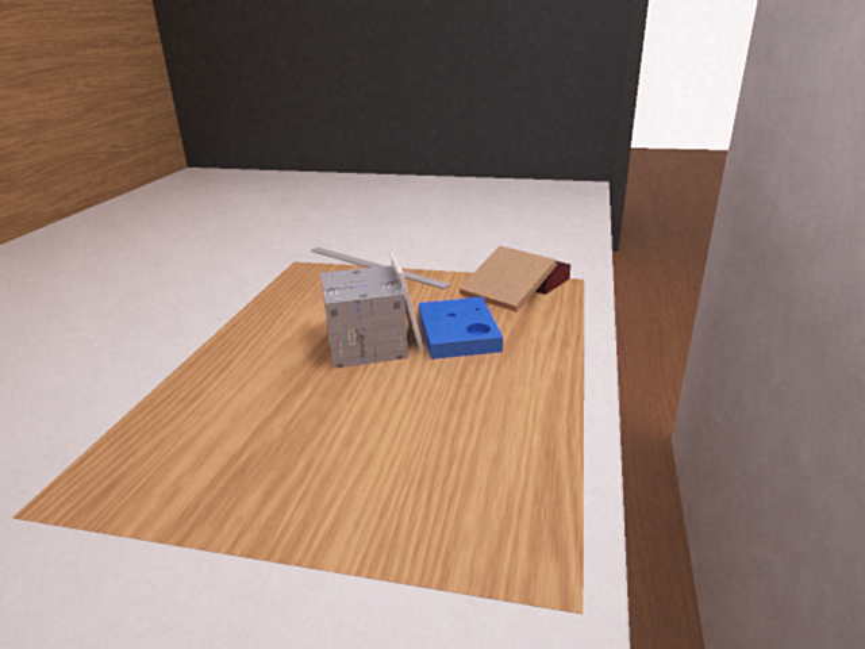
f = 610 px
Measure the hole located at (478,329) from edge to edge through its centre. 29 millimetres
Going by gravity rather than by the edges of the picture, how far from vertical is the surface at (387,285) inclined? 90 deg
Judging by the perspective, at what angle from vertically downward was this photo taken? 62 deg
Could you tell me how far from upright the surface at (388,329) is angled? 0 deg
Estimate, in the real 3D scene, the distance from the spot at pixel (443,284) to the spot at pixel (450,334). 181 millimetres
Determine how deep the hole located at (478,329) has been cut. 11 millimetres
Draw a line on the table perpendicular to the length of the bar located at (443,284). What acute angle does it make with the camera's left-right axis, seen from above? 52 deg
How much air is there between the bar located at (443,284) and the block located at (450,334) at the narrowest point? 76 millimetres
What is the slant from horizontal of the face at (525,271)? 19 deg
